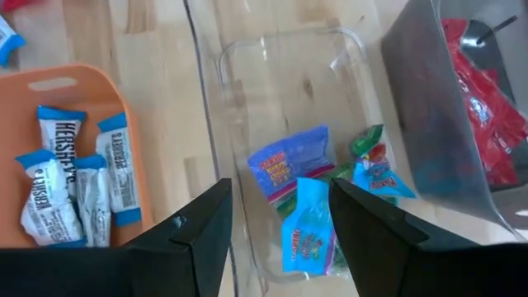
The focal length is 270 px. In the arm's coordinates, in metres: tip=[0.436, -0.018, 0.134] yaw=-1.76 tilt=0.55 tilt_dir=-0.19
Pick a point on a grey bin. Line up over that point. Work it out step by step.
Grey bin: pixel (440, 147)
Where the gripper would land: (274, 195)
Error right in the image: about 0.125 m
Error up in the image: about 0.036 m
Image right, in the arm's axes = (cos(yaw), sin(yaw)) = (cos(-1.76), sin(-1.76)) = (-0.188, -0.982)
Image up, in the arm's axes = (-sin(yaw), cos(yaw)) = (0.982, -0.188)
Move = error right * image right + error up * image up = 0.125 * (-0.188, -0.982) + 0.036 * (0.982, -0.188) = (0.012, -0.130) m
New position = tip + move = (0.436, -0.018) + (0.012, -0.130) = (0.448, -0.148) m
Distance to move = sqrt(0.012^2 + (-0.130)^2) = 0.131 m
Lined up before the move (within 0.02 m)? 0.131 >= 0.02, so no
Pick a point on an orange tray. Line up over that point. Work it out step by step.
Orange tray: pixel (72, 87)
Where the gripper would land: (274, 195)
Error right in the image: about -0.161 m
Error up in the image: about 0.082 m
Image right, in the arm's axes = (cos(yaw), sin(yaw)) = (cos(-1.76), sin(-1.76)) = (-0.188, -0.982)
Image up, in the arm's axes = (-sin(yaw), cos(yaw)) = (0.982, -0.188)
Move = error right * image right + error up * image up = -0.161 * (-0.188, -0.982) + 0.082 * (0.982, -0.188) = (0.111, 0.143) m
New position = tip + move = (0.436, -0.018) + (0.111, 0.143) = (0.547, 0.125) m
Distance to move = sqrt(0.111^2 + 0.143^2) = 0.181 m
Lined up before the move (within 0.02 m)? 0.181 >= 0.02, so no
